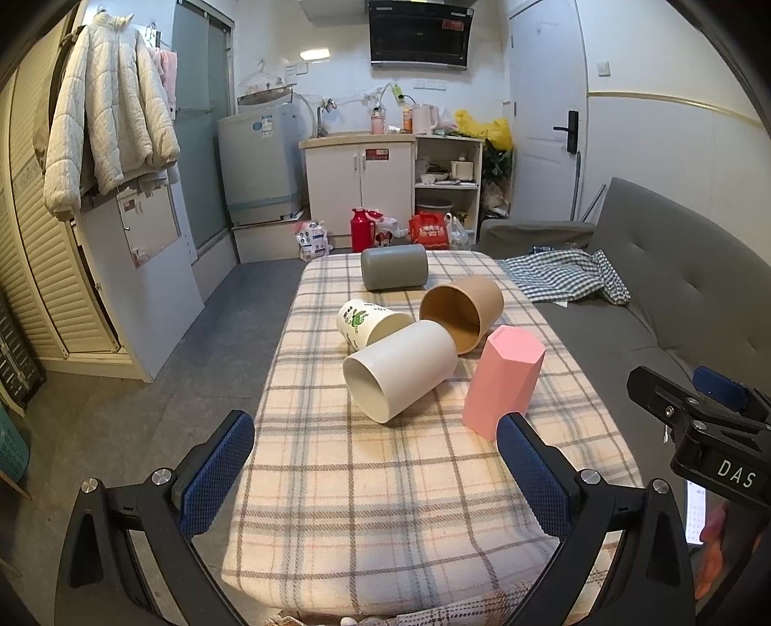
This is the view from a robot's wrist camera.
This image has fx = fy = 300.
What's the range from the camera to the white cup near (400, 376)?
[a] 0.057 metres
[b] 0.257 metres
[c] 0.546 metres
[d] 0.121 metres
b

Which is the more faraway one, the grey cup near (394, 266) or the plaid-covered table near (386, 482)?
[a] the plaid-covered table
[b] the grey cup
b

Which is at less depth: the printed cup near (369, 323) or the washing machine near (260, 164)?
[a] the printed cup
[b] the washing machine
a

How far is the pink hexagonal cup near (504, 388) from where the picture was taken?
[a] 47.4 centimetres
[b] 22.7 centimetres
b

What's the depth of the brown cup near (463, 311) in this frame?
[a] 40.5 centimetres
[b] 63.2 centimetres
a

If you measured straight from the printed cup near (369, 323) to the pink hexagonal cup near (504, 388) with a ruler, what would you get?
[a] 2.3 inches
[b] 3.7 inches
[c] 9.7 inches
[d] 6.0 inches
d

